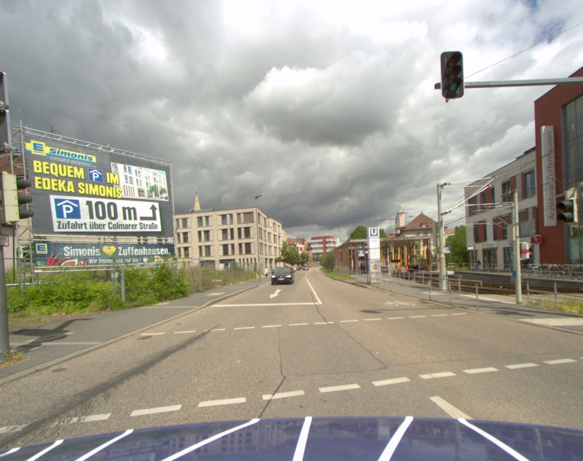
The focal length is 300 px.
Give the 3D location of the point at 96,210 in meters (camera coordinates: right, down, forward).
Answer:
(-9.00, -0.82, 14.70)

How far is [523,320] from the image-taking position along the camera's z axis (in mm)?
7534

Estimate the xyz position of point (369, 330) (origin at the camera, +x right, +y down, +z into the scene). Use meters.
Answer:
(1.98, 2.52, 7.15)

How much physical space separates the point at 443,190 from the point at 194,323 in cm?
1506

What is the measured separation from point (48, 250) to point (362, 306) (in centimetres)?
1338

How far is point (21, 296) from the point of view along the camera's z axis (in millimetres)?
11881

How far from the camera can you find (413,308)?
10.5 meters

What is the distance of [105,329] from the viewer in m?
8.38

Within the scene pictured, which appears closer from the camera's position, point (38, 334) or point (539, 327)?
point (539, 327)

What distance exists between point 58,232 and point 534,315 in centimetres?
1832

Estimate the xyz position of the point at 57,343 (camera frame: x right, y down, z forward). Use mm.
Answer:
(-5316, 2603, 6857)

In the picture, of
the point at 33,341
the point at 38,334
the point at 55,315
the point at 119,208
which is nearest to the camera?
the point at 33,341

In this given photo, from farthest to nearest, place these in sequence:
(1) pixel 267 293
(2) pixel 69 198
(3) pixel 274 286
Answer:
1. (3) pixel 274 286
2. (1) pixel 267 293
3. (2) pixel 69 198

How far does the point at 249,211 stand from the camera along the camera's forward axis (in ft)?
218

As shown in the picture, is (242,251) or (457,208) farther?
(242,251)

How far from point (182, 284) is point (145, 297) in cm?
236

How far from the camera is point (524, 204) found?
31.1 m

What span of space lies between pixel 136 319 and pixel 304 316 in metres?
5.55

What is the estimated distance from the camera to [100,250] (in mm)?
14639

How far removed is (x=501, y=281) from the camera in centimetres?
2431

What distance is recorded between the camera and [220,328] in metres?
8.18

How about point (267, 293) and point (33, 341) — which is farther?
point (267, 293)

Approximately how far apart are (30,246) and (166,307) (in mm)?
24353
